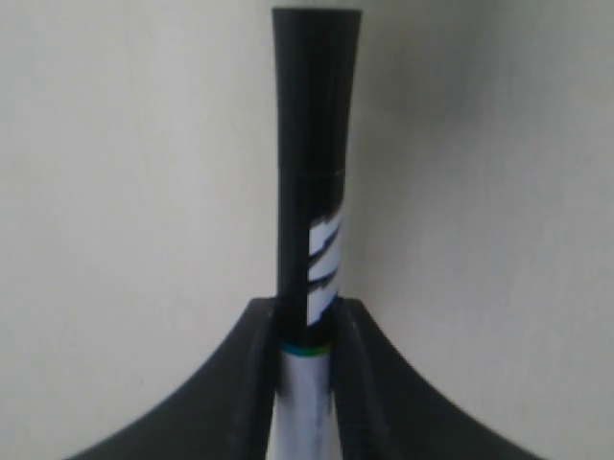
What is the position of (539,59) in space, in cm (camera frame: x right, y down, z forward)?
(5.3, -3.3, 10.7)

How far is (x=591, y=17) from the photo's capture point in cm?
10.1

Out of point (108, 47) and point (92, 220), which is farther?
point (92, 220)

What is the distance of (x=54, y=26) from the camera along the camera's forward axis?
0.525ft

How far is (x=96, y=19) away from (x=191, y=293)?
0.096 meters

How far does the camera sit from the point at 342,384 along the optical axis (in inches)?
3.88

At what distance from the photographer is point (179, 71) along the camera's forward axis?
0.478 feet

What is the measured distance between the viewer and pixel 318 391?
0.107m

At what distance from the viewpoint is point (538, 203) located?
116mm

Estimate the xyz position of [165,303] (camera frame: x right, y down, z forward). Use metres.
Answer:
(-0.052, 0.035, 0.178)

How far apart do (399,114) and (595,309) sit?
0.068 meters

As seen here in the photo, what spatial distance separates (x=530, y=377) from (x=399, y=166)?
67mm

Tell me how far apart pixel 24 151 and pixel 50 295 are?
63 millimetres

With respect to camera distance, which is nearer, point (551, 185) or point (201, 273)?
point (551, 185)

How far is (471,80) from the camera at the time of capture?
114 mm

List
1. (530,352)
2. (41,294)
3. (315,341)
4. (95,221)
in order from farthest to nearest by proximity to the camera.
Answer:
(41,294), (95,221), (530,352), (315,341)

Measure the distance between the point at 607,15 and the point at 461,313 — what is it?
3.11 inches

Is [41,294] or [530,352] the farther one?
[41,294]

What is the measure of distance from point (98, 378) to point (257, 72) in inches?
6.09

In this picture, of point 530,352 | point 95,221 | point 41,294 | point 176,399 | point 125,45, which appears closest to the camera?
point 176,399

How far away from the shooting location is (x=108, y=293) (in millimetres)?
189

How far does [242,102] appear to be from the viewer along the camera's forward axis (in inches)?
5.51

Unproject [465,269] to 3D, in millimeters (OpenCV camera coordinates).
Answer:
(43, 16, 127)
